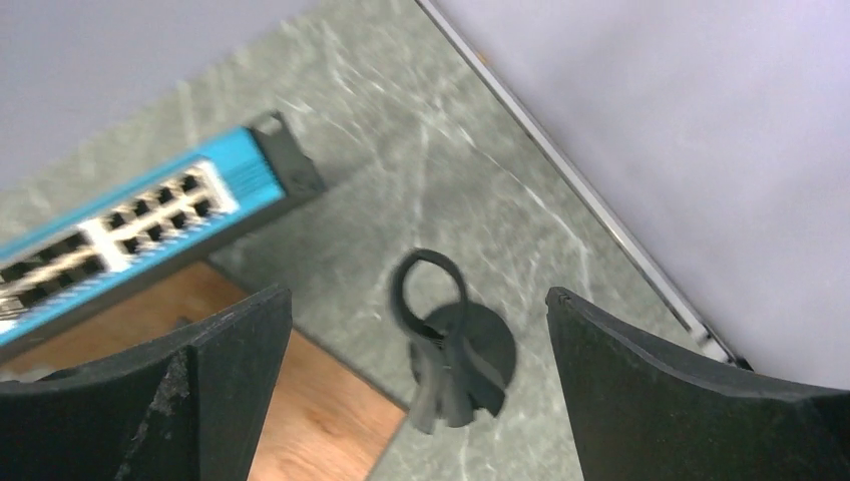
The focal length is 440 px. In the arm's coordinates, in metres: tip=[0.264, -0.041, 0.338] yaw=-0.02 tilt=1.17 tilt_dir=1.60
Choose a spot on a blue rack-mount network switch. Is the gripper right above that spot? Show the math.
Blue rack-mount network switch: at (95, 256)
Going straight down, the gripper lands at: (470, 346)
Error right in the picture ~ -0.182 m
Error up in the picture ~ 0.033 m
Picture right, in the arm's axes = (cos(yaw), sin(yaw)) = (cos(-0.02), sin(-0.02)) = (1.000, -0.020)
Picture up, in the arm's axes = (-sin(yaw), cos(yaw)) = (0.020, 1.000)
Move = error right * picture right + error up * picture up = -0.182 * (1.000, -0.020) + 0.033 * (0.020, 1.000) = (-0.181, 0.037) m
New position = tip + move = (0.264, -0.041) + (-0.181, 0.037) = (0.083, -0.004) m
Distance to move = sqrt((-0.181)**2 + 0.037**2) = 0.185 m
Lined up (within 0.02 m)? 0.185 >= 0.02, so no
